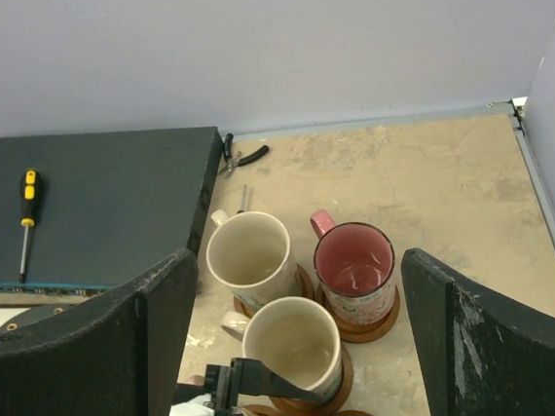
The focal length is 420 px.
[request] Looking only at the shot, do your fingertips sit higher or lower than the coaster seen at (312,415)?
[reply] higher
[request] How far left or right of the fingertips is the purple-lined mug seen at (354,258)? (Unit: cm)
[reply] right by 6.1 cm
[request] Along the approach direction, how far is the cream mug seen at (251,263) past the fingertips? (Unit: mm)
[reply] 197 mm
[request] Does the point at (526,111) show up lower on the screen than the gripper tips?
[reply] no
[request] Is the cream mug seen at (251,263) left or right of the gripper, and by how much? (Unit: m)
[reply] left by 0.063 m
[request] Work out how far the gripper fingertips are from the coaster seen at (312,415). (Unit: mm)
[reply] 403 mm
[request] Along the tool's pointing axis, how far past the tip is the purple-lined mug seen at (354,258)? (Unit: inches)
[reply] 7.2 in
